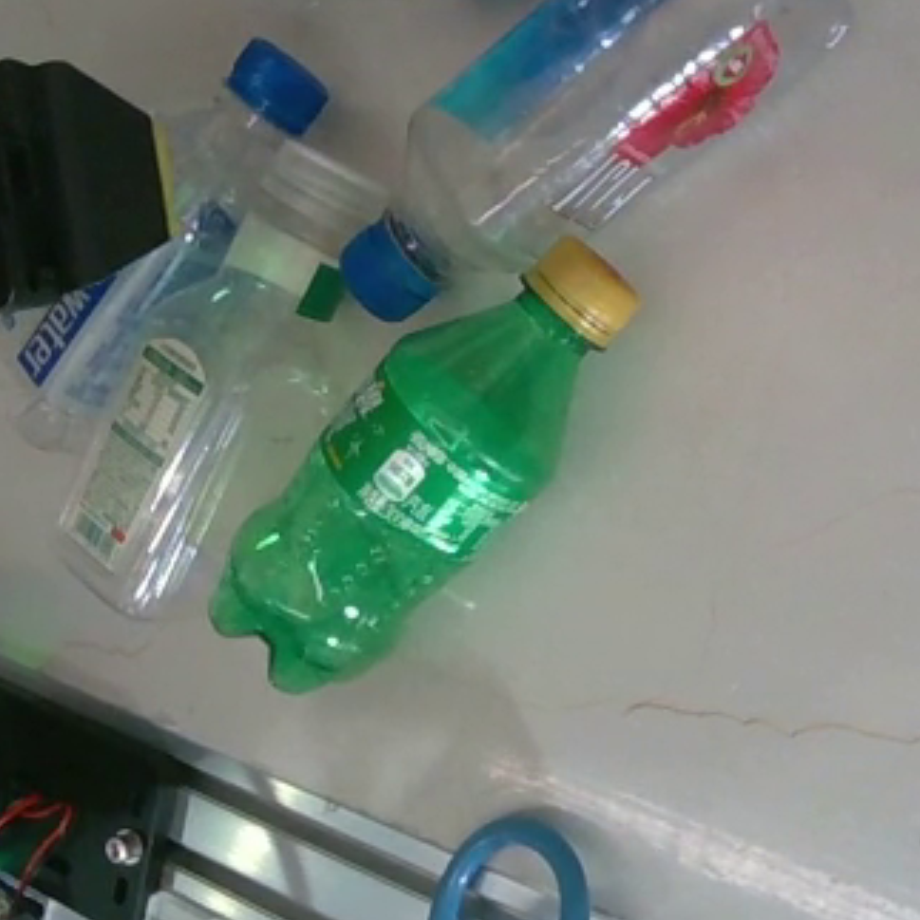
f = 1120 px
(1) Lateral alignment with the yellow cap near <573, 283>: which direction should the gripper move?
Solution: right
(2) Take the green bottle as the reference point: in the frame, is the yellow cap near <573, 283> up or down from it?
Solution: up
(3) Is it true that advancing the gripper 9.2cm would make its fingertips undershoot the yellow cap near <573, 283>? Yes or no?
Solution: yes
